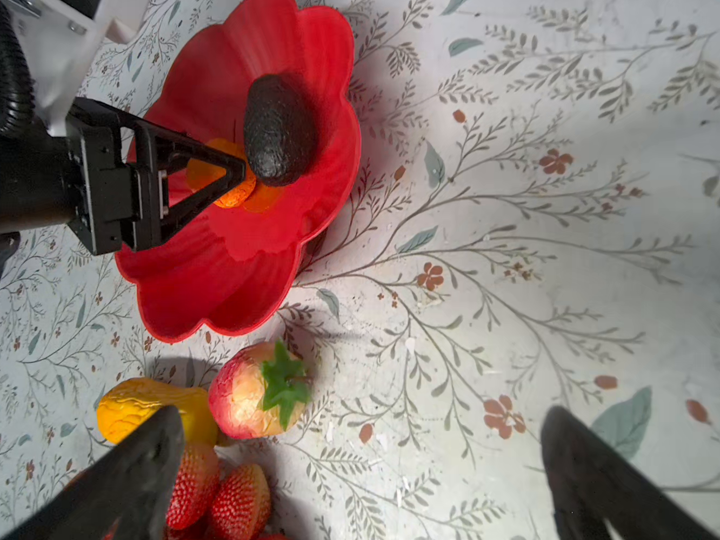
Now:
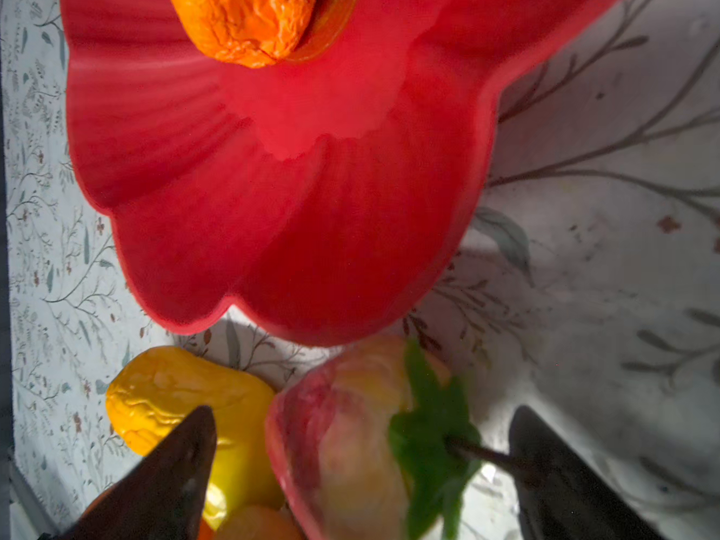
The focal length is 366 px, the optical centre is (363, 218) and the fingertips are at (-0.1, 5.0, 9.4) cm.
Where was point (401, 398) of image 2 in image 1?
[269, 359]
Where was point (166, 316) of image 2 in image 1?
[163, 335]
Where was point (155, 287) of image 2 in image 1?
[158, 321]
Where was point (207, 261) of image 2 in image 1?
[190, 307]
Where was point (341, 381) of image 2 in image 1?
[247, 353]
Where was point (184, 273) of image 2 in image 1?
[175, 313]
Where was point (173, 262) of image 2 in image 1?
[170, 310]
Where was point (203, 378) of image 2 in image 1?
[169, 390]
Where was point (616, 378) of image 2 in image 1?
[364, 361]
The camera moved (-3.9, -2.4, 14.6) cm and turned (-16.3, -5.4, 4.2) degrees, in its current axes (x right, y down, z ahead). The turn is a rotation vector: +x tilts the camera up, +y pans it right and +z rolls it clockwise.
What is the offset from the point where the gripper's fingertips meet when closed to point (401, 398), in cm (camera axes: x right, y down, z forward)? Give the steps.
Same point in image 1: (269, 359)
Lens distortion: small
Corrected for the turn = (269, 359) rotated by (16.3, 5.4, -4.2) degrees = (316, 252)
Parallax in y = 252 - 398 = -146 px
Pixels from centre = 252 - 218 = 34 px
Depth = (focal length * move down - pixels from centre * move ahead) / parallax = (366 * (-2.4) - 34 * 14.6) / (-146) = (-878.4 - 496.4) / (-146) = -1374.8 / (-146) = 9.4 cm
Right of the camera ~ 1.0 cm
Down from the camera ~ 4.3 cm
Offset = (right, down, depth) - fingertips = (1.0, 4.3, 9.4) - (-0.1, 5.0, 9.4) = (1.1, -0.7, 0.0) cm
Between the fingers? yes
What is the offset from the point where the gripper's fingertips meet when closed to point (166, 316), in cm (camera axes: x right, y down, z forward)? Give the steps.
Same point in image 1: (163, 335)
Lens distortion: small, but non-square pixels can throw off triangulation
Depth by eye ~ 12.9 cm
Right of the camera ~ -7.0 cm
Down from the camera ~ 3.2 cm
Offset = (right, down, depth) - fingertips = (-7.0, 3.2, 12.9) - (-0.1, 5.0, 9.4) = (-6.9, -1.8, 3.5) cm
Between the fingers? no
